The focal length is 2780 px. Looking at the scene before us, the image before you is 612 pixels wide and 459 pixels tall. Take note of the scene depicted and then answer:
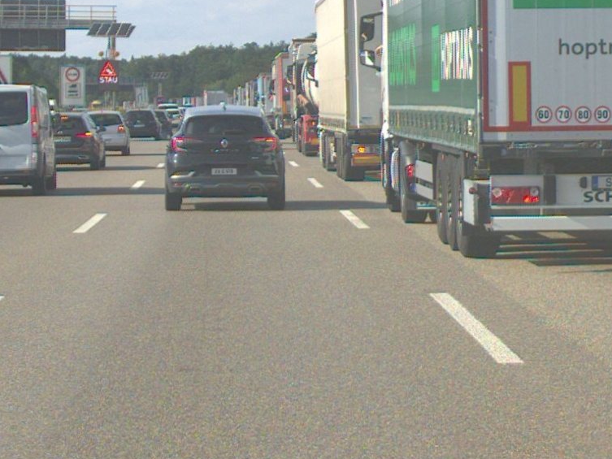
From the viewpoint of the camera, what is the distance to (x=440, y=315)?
65.5 feet

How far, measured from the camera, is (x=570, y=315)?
19.9m

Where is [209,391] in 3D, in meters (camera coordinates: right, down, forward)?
(-0.52, 0.87, 14.97)

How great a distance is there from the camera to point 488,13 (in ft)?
80.0

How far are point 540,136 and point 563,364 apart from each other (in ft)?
27.1

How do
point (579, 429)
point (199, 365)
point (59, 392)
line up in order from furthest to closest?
point (199, 365) > point (59, 392) > point (579, 429)

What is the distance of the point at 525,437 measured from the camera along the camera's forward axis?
1282cm

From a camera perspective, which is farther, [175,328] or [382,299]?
[382,299]

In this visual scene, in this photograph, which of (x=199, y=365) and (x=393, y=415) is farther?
(x=199, y=365)

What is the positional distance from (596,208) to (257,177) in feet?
52.0

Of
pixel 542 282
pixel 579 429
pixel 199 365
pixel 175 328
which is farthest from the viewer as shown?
pixel 542 282

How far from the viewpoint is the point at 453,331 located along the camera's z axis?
18.7 metres

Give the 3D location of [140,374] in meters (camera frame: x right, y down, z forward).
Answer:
(-0.94, 0.82, 15.80)

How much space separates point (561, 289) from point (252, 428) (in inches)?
426

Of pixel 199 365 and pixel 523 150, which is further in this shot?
pixel 523 150

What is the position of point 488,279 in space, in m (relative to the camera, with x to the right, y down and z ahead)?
(1.58, 0.43, 24.21)

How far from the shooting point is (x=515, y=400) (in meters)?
14.5

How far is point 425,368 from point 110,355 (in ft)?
6.97

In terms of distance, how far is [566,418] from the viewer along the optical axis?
1361 centimetres

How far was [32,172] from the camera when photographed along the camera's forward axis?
48.1 m

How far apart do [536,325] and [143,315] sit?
2.93 metres

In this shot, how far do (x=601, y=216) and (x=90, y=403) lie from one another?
1145 centimetres

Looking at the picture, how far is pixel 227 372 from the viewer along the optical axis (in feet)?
52.3
